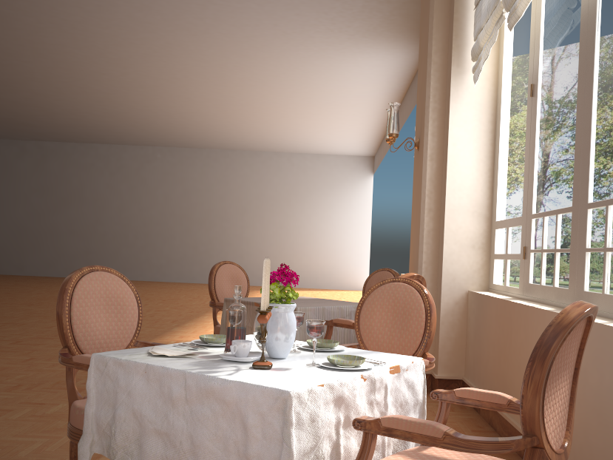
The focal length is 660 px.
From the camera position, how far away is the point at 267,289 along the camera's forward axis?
1.91 m

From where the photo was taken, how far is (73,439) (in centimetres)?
233

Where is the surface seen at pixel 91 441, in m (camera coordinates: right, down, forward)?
(-0.66, 0.65, 2.02)

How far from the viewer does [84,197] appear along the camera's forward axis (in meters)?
19.7

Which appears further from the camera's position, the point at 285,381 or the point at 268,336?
the point at 268,336

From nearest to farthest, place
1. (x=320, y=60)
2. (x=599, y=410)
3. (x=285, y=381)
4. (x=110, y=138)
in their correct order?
(x=285, y=381) → (x=599, y=410) → (x=320, y=60) → (x=110, y=138)

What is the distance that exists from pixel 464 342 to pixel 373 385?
3064mm

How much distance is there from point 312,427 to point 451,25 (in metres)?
4.03

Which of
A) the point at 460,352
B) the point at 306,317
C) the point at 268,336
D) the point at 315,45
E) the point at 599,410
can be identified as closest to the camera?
the point at 268,336

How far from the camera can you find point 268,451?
1.63 metres

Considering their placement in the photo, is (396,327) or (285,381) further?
(396,327)

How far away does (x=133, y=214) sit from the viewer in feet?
64.5

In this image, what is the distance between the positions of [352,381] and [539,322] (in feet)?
5.58

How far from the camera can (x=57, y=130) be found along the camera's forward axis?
1780 cm

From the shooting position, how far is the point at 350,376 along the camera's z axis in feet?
6.02

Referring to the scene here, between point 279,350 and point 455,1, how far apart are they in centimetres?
372

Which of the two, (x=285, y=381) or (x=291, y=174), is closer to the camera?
(x=285, y=381)

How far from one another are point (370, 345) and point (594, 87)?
63.2 inches

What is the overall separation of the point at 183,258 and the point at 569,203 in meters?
17.0

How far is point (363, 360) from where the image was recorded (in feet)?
6.40

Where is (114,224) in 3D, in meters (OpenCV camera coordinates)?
(-5.67, -0.16, 19.65)

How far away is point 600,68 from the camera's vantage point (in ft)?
9.89

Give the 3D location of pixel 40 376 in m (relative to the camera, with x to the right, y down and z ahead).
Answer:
(-2.02, 1.11, 5.01)
